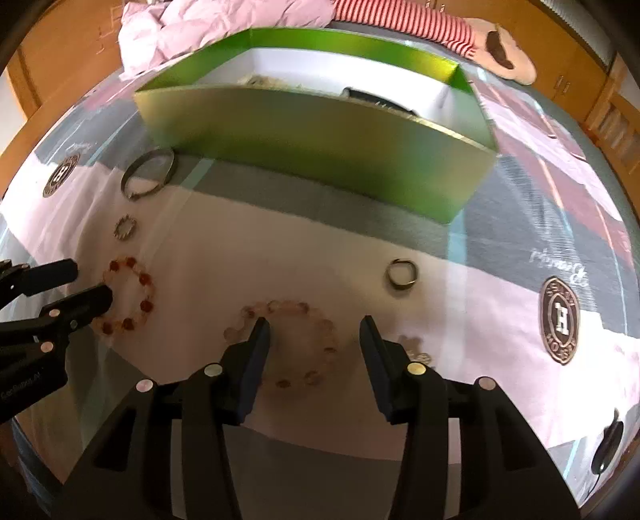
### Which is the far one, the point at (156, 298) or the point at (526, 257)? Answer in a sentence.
In terms of distance to the camera, between the point at (156, 298) and the point at (526, 257) the larger belongs to the point at (526, 257).

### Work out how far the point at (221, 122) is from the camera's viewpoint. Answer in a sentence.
The point at (221, 122) has a depth from the camera of 14.6 centimeters.

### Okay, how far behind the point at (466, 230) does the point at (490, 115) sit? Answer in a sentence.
From the viewpoint, the point at (490, 115) is farther than the point at (466, 230) by approximately 10.9 centimeters.

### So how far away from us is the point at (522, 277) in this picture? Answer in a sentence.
The distance from the camera to the point at (522, 277) is 14.9 centimeters.

